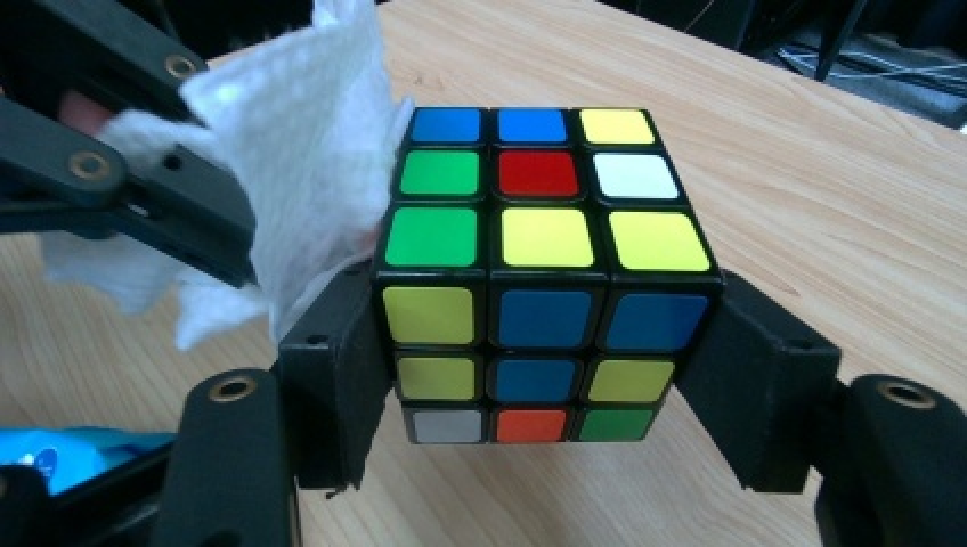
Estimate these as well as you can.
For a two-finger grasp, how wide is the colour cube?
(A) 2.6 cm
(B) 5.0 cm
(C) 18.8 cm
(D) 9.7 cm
(B) 5.0 cm
